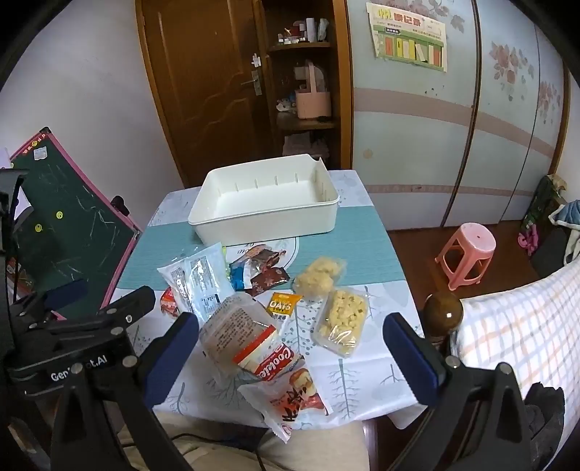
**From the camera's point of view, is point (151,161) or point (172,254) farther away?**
I'd go with point (151,161).

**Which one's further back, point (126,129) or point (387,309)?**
The more distant is point (126,129).

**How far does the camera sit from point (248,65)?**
It's 109.5 cm away.

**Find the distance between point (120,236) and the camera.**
Its depth is about 70.4 cm.

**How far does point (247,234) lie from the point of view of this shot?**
45.8 cm from the camera.

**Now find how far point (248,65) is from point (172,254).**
roughly 139.6 cm

